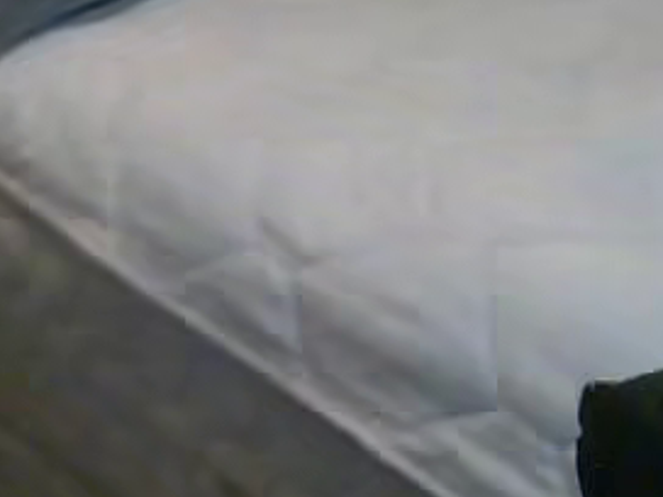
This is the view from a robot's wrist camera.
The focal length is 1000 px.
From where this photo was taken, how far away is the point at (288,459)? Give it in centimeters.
58.6

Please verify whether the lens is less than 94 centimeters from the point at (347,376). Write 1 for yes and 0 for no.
1

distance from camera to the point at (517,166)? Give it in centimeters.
60.2

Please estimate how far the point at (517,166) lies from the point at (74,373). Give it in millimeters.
393

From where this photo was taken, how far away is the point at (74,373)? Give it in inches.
31.1

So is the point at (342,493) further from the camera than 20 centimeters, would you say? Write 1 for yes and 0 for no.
1

